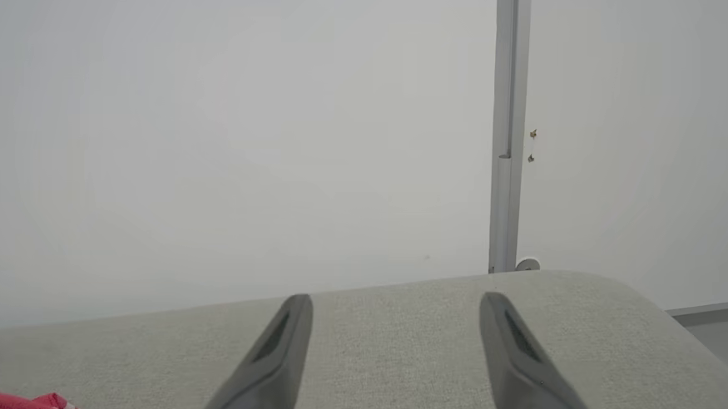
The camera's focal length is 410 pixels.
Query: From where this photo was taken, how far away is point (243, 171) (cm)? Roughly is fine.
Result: Around 57 cm.
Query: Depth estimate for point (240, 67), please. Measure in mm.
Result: Somewhere near 526 mm.
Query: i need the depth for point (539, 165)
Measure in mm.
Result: That's 623 mm.
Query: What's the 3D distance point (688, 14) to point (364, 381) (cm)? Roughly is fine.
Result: Around 68 cm, point to point.
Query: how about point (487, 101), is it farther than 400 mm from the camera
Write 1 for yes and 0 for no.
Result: 1
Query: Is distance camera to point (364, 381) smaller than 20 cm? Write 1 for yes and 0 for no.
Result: 0
